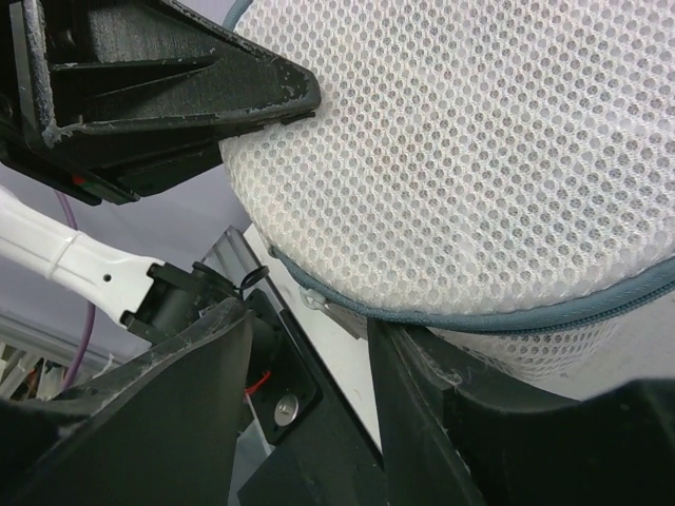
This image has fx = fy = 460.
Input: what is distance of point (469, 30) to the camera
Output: 136 mm
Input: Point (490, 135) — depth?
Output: 128 mm
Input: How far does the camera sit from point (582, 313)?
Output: 109 mm
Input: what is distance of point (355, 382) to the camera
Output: 392 mm
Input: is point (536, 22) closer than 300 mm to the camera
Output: yep
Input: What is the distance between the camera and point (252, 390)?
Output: 453 mm
